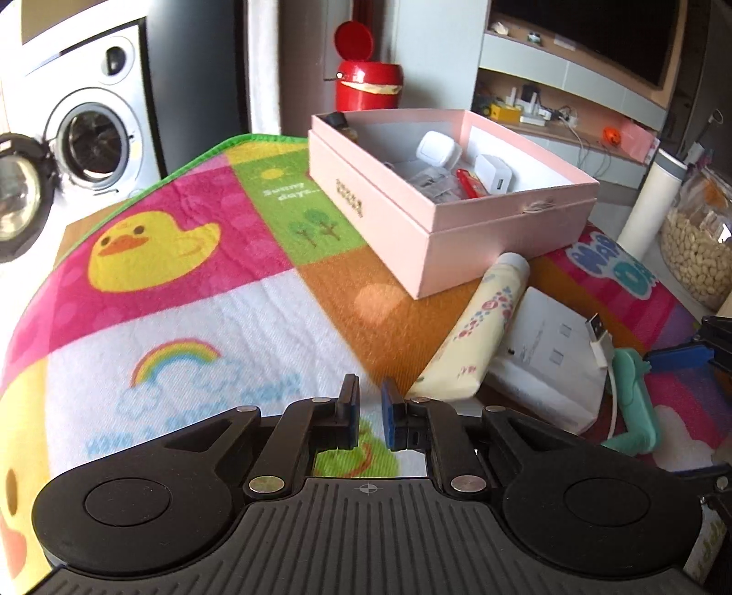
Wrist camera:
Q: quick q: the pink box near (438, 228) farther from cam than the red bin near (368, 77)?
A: No
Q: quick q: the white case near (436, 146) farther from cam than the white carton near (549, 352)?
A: Yes
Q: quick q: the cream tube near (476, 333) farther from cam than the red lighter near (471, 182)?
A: No
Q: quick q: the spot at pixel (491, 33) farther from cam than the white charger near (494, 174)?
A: Yes
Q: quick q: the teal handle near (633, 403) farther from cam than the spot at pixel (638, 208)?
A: No
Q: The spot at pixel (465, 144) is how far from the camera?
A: 14.9 inches
